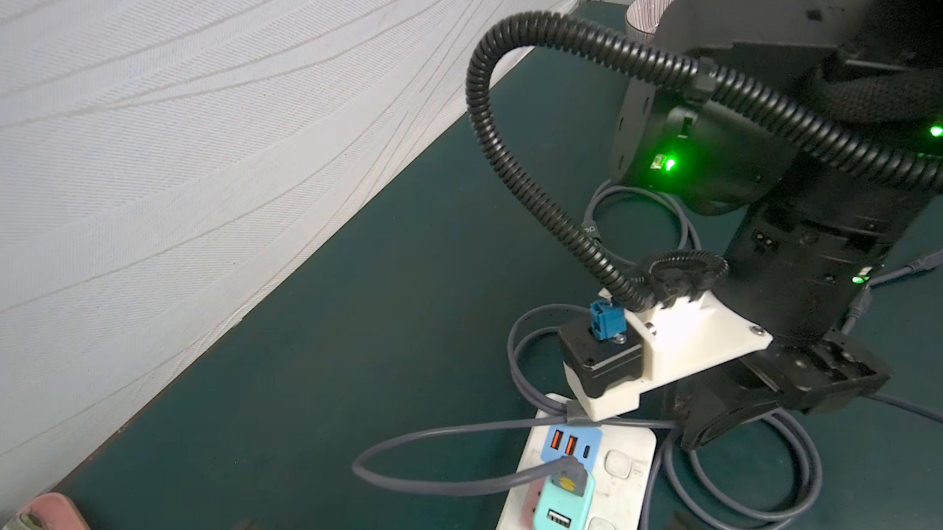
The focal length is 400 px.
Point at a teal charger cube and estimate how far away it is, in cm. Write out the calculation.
Position in the image: (561, 512)
Edges: (538, 504), (587, 518)
Span in pixels = sqrt((587 - 538)^2 + (518 - 504)^2) = 51 px
Real span: about 2.9 cm
Distance from the camera = focal length * real span / span in pixels = 400 * 2.9 / 51 = 22.7 cm
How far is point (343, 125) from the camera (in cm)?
46.1
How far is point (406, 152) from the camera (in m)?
0.541
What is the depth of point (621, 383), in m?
0.193
